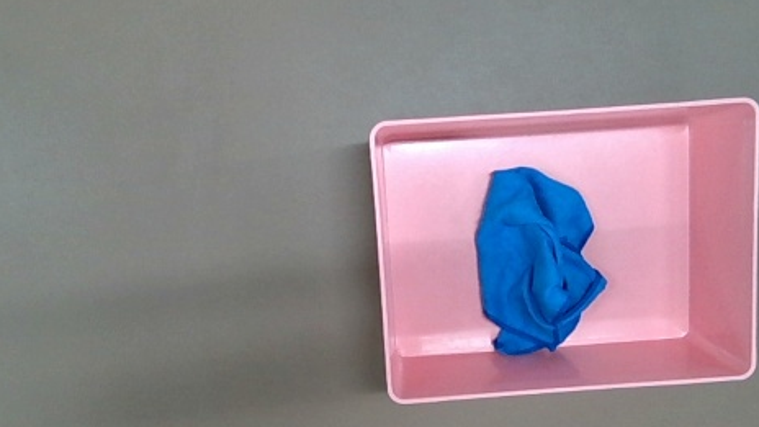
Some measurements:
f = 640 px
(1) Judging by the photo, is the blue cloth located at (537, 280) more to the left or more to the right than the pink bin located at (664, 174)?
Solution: left
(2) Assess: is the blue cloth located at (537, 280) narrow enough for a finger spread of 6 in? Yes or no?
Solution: Yes
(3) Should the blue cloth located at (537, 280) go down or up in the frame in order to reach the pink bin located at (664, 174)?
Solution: up
